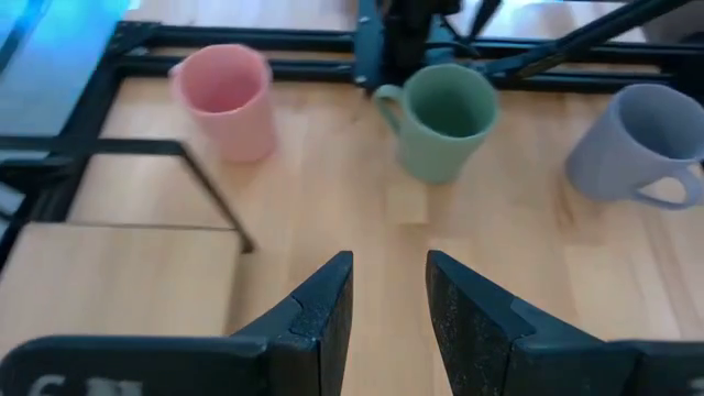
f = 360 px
An instruction says 'move ___ from the handle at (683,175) to reach the green mug' in the camera's view. Which word would make it wrong, left or right? Right
If you guide a person sharing the camera's view toward the handle by clock directions, with 12 straight ahead, is it closer to 9 o'clock or 3 o'clock? 3 o'clock
If a gradient fades the image to black at its top edge, which of the green mug or the handle would be dimmed more? The green mug
From the camera's view, if a tape measure were pulled out from the gripper to reach the green mug, which way would it extend, left or right? Right
